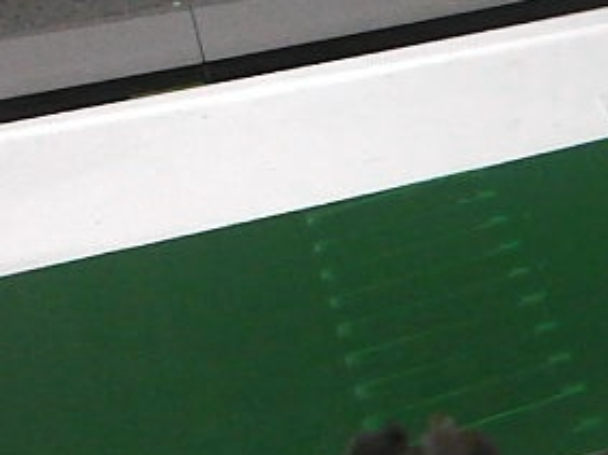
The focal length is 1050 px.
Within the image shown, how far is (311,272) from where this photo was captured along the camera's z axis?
1.387 feet

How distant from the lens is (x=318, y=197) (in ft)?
1.802

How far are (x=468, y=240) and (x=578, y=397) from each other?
0.086m

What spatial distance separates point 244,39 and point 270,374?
28.0 centimetres

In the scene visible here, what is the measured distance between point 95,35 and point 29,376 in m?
0.251

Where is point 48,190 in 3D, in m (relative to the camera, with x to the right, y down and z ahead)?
(-0.134, -0.019, 0.579)

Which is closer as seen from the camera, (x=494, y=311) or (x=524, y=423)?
(x=524, y=423)

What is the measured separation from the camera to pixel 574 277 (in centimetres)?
40.1

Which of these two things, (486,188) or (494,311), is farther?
(486,188)

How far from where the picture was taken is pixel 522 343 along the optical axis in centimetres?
38.3

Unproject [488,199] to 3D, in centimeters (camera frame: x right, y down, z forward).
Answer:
(7.7, -1.2, 43.7)

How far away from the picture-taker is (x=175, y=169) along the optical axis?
1.898 feet

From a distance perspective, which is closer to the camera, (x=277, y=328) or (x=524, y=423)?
(x=524, y=423)

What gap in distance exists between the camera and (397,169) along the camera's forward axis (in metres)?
0.557

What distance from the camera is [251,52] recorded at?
627mm

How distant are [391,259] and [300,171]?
154 millimetres

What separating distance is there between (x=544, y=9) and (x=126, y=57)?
247 millimetres

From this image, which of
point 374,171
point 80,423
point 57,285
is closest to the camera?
point 80,423

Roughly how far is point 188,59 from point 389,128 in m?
0.127

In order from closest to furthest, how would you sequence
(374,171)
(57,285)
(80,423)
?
(80,423) < (57,285) < (374,171)

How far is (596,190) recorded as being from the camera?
1.413ft

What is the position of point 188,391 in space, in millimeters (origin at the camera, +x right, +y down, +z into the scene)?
(-42, 60, 391)

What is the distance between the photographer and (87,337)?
41.5cm
